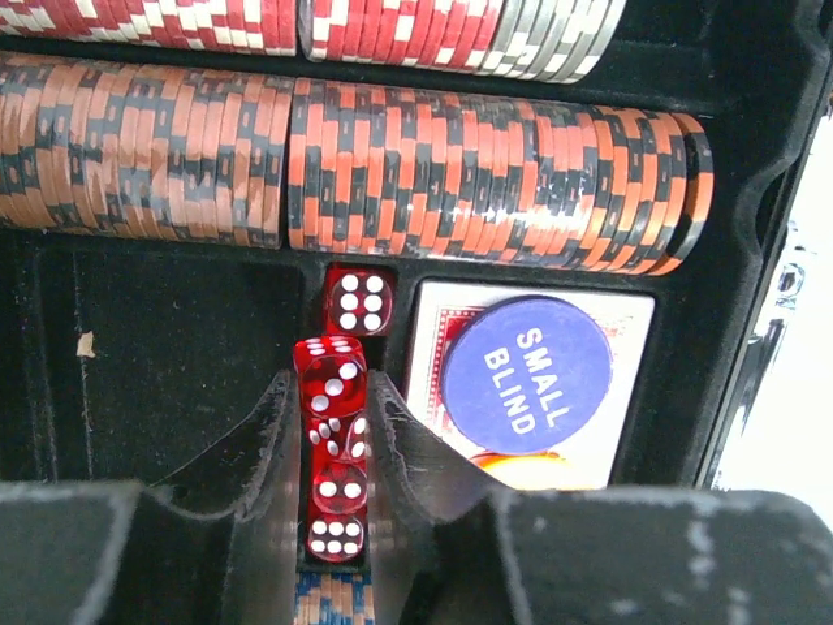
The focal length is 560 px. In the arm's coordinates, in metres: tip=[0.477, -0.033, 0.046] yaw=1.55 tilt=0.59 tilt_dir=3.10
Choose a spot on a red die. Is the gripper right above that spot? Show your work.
Red die: pixel (329, 362)
Spot straight below the gripper: (334, 377)
Error right in the image ≈ -0.001 m
Error up in the image ≈ 0.004 m
Image right, in the arm's axes = (cos(yaw), sin(yaw)) = (cos(1.55), sin(1.55)) = (0.021, 1.000)
Image up, in the arm's axes = (-sin(yaw), cos(yaw)) = (-1.000, 0.021)
Move = error right × image right + error up × image up = -0.001 × (0.021, 1.000) + 0.004 × (-1.000, 0.021) = (-0.004, -0.001) m
Goal = tip + move = (0.477, -0.033) + (-0.004, -0.001) = (0.473, -0.034) m
Distance to move = √((-0.004)² + (-0.001)²) = 0.004 m
Lined up (within 0.02 m)? 0.004 < 0.02, so yes
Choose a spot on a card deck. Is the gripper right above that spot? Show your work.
Card deck: pixel (432, 326)
Spot straight below the gripper: (334, 377)
Error right in the image ≈ 0.027 m
Error up in the image ≈ 0.014 m
Image right, in the arm's axes = (cos(yaw), sin(yaw)) = (cos(1.55), sin(1.55)) = (0.021, 1.000)
Image up, in the arm's axes = (-sin(yaw), cos(yaw)) = (-1.000, 0.021)
Move = error right × image right + error up × image up = 0.027 × (0.021, 1.000) + 0.014 × (-1.000, 0.021) = (-0.013, 0.027) m
Goal = tip + move = (0.477, -0.033) + (-0.013, 0.027) = (0.464, -0.006) m
Distance to move = √((-0.013)² + 0.027²) = 0.030 m
Lined up (within 0.02 m)? 0.030 ≥ 0.02, so no
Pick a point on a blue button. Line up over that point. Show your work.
Blue button: pixel (523, 375)
Spot straight below the gripper: (334, 377)
Error right in the image ≈ 0.052 m
Error up in the image ≈ 0.000 m
Image right, in the arm's axes = (cos(yaw), sin(yaw)) = (cos(1.55), sin(1.55)) = (0.021, 1.000)
Image up, in the arm's axes = (-sin(yaw), cos(yaw)) = (-1.000, 0.021)
Move = error right × image right + error up × image up = 0.052 × (0.021, 1.000) + 0.000 × (-1.000, 0.021) = (0.001, 0.052) m
Goal = tip + move = (0.477, -0.033) + (0.001, 0.052) = (0.478, 0.019) m
Distance to move = √(0.001² + 0.052²) = 0.052 m
Lined up to begin with (within 0.02 m)? 0.052 ≥ 0.02, so no
